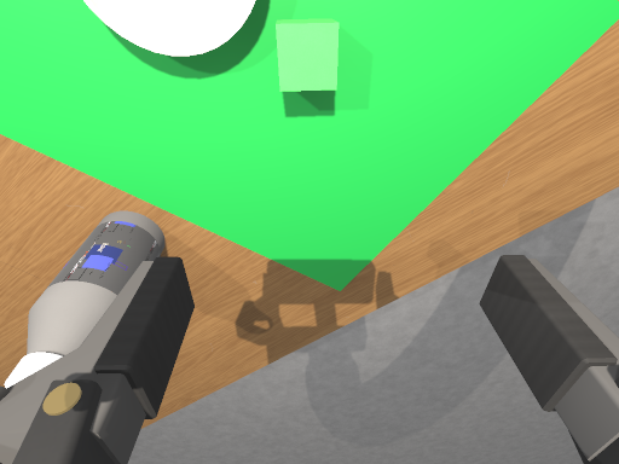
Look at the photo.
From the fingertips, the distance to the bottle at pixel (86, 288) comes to 19 centimetres.
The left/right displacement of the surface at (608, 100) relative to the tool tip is 22 centimetres right.
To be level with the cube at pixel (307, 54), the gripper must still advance 14 centimetres.
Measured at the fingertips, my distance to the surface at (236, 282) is 26 centimetres.
